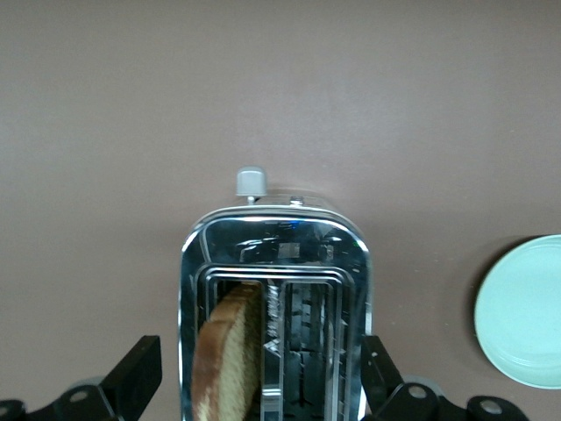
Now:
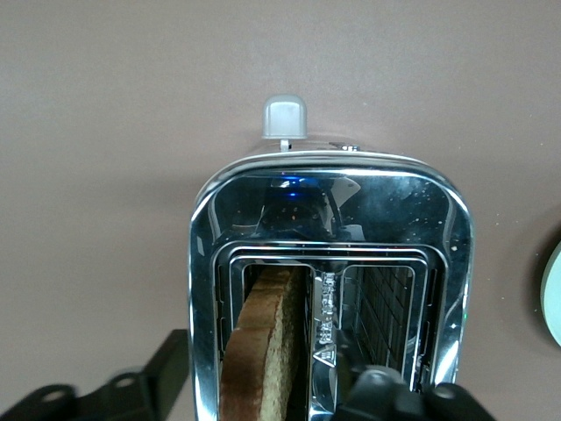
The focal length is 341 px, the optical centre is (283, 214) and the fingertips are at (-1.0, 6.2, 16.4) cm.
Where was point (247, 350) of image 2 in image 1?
[213, 334]
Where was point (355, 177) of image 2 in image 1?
[288, 223]
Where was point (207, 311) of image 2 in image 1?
[190, 313]
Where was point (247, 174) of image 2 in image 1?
[219, 219]
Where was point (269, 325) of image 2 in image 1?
[230, 320]
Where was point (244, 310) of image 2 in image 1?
[214, 311]
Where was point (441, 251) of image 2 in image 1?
[348, 272]
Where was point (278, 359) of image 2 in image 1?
[240, 350]
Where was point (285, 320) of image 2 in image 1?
[248, 325]
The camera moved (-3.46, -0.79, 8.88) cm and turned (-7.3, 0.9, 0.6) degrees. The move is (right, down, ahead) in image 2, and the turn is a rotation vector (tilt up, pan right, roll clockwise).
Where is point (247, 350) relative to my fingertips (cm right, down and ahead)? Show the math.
Match in image 1: (213, 334)
Lens distortion: small
With the camera's turn undone = (213, 334) rotated by (7.3, -0.9, -0.6) degrees = (211, 288)
Disparity in y = 288 − 350 = -62 px
Pixels from centre = 288 − 214 = 74 px
Depth = (focal length × move down − pixels from centre × move ahead) ÷ disparity = (341 × (-0.79) − 74 × 8.88) ÷ (-62) = (-269.39 − 657.12) ÷ (-62) = -926.51 ÷ (-62) = 14.9 cm
Right of the camera = (x − centre x) × depth ÷ focal length = (247 − 283) × 14.9 ÷ 341 = -1.6 cm
Down from the camera = (y − centre y) × depth ÷ focal length = (350 − 214) × 14.9 ÷ 341 = 5.9 cm
Offset = (right, down, depth) − fingertips = (-1.6, 5.9, 14.9) − (-1.0, 6.2, 16.4) = (-0.6, -0.3, -1.5) cm
Between the fingers? yes
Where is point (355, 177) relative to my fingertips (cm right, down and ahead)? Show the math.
Match in image 1: (288, 223)
Lens distortion: small
With the camera's turn undone = (288, 223) rotated by (7.3, -0.9, -0.6) degrees = (283, 179)
Disparity in x = 283 − 355 = -72 px
Pixels from centre = 283 − 283 = 0 px
Depth = (focal length × move right − pixels from centre × move ahead) ÷ disparity = (341 × (-3.46) − 0 × 8.88) ÷ (-72) = (-1179.86 − 0) ÷ (-72) = -1179.86 ÷ (-72) = 16.4 cm
Right of the camera = (x − centre x) × depth ÷ focal length = (355 − 283) × 16.4 ÷ 341 = 3.5 cm
Down from the camera = (y − centre y) × depth ÷ focal length = (177 − 214) × 16.4 ÷ 341 = -1.8 cm
Offset = (right, down, depth) − fingertips = (3.5, -1.8, 16.4) − (-1.0, 6.2, 16.4) = (4.5, -8.0, 0.0) cm
Between the fingers? no
